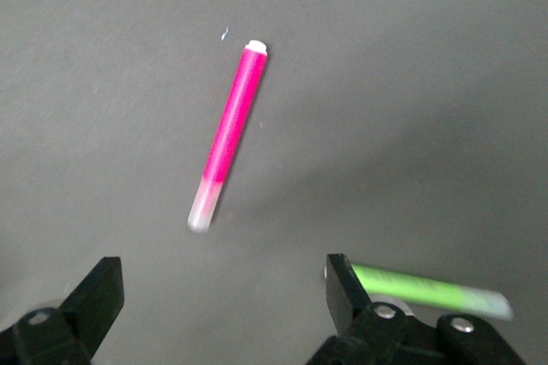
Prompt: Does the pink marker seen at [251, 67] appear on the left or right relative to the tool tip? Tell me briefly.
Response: Hmm, right.

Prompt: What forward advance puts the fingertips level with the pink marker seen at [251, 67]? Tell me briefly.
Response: 3.3 inches or so.

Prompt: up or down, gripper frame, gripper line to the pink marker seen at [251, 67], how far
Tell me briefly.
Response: You need 4.1 inches up.

